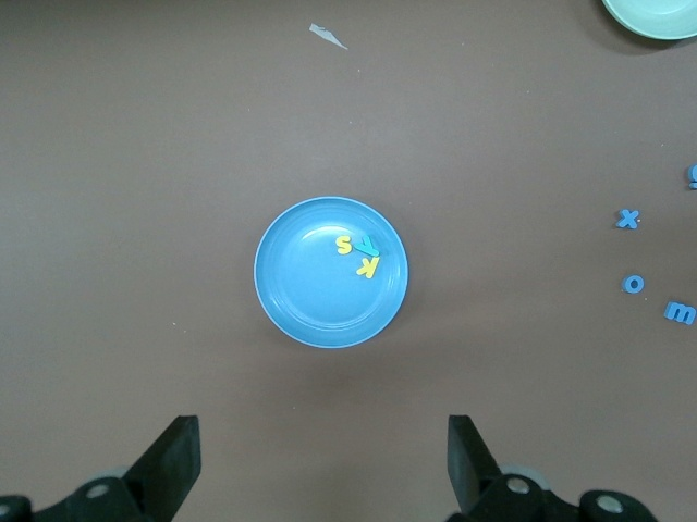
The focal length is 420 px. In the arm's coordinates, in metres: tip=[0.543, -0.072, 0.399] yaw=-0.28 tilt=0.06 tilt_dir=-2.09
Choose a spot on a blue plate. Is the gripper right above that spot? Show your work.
Blue plate: at (294, 294)
Where the gripper would land: (348, 269)
Offset right in the picture ≈ -0.072 m
Offset up in the picture ≈ -0.031 m
Picture right, in the arm's axes = (cos(yaw), sin(yaw)) = (cos(-0.28), sin(-0.28)) = (0.961, -0.276)
Picture up, in the arm's axes = (-sin(yaw), cos(yaw)) = (0.276, 0.961)
Move = offset right × picture right + offset up × picture up = -0.072 × (0.961, -0.276) + (-0.031) × (0.276, 0.961) = (-0.078, -0.010) m
New position = tip + move = (0.543, -0.072) + (-0.078, -0.010) = (0.465, -0.082) m
Distance to move = √((-0.078)² + (-0.010)²) = 0.079 m
Lined up (within 0.02 m)? 0.079 ≥ 0.02, so no
